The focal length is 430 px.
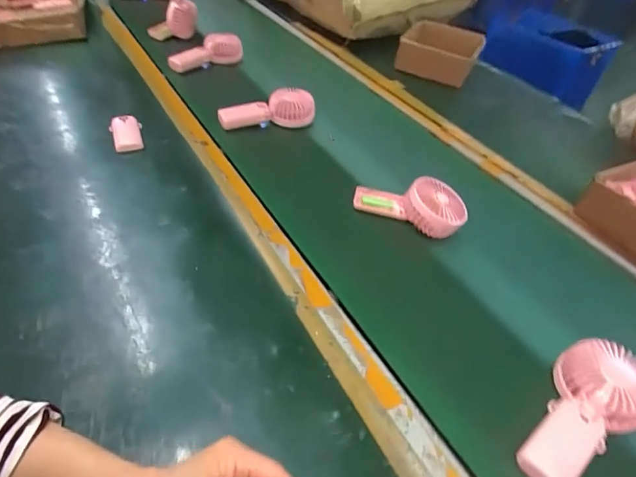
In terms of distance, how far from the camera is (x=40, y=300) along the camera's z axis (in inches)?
18.91

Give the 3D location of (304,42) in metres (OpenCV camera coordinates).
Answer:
(-0.040, -0.553, 1.208)

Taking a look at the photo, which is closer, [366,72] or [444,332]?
[444,332]

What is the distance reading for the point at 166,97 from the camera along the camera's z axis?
875mm

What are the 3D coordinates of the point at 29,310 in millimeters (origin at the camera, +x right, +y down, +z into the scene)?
(-328, 81, 472)

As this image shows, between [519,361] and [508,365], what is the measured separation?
13mm

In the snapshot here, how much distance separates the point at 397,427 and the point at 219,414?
0.561 ft

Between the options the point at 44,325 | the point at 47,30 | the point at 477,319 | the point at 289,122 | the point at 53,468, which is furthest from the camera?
the point at 47,30

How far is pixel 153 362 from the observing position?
0.445 m

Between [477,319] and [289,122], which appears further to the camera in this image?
[289,122]

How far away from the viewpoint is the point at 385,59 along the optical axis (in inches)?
45.91

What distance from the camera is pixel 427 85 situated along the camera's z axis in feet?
3.377

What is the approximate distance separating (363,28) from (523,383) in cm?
91.4

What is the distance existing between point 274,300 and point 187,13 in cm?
92.8

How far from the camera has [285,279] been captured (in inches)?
20.76

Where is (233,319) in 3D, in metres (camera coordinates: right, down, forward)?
(-0.098, 0.092, 0.486)

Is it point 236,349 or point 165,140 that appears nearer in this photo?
point 236,349

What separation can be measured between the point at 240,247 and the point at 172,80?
614mm

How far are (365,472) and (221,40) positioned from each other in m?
0.947

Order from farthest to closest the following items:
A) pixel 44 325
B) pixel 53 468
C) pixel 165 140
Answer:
pixel 165 140, pixel 44 325, pixel 53 468

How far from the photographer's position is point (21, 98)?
0.847 meters

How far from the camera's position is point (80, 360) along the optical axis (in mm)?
434

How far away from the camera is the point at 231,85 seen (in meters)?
0.992
